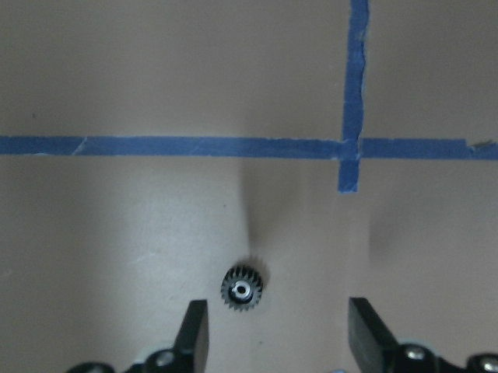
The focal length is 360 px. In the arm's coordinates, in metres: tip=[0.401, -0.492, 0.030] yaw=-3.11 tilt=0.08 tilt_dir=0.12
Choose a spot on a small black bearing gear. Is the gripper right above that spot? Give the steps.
Small black bearing gear: at (243, 283)
Spot straight below the gripper: (278, 284)
Error right in the picture ≈ -0.018 m
Error up in the picture ≈ 0.004 m
Picture right, in the arm's axes = (cos(yaw), sin(yaw)) = (cos(-3.11), sin(-3.11)) = (-1.000, -0.032)
Picture up, in the arm's axes = (-sin(yaw), cos(yaw)) = (0.032, -1.000)
Move = error right × picture right + error up × picture up = -0.018 × (-1.000, -0.032) + 0.004 × (0.032, -1.000) = (0.018, -0.003) m
Target = tip + move = (0.401, -0.492) + (0.018, -0.003) = (0.419, -0.495) m
Length of the move = √(0.018² + (-0.003)²) = 0.018 m
Lined up (within 0.02 m)? 0.018 < 0.02, so yes
